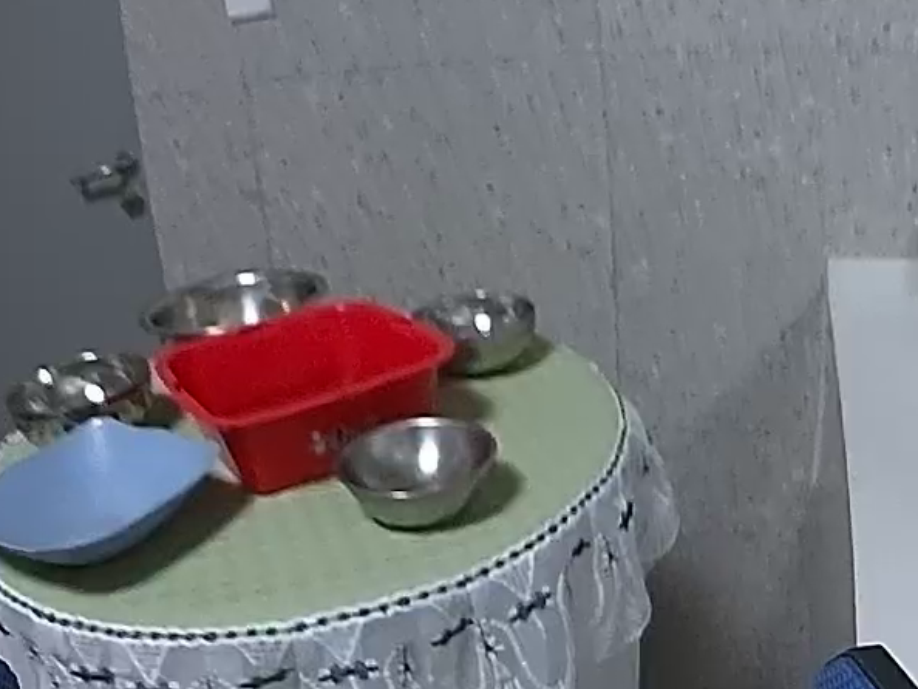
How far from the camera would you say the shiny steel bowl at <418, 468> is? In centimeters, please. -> 68.1
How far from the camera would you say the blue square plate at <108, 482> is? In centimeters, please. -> 75.6
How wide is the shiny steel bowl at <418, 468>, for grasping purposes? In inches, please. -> 4.1
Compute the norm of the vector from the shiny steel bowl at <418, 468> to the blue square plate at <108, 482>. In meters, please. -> 0.262
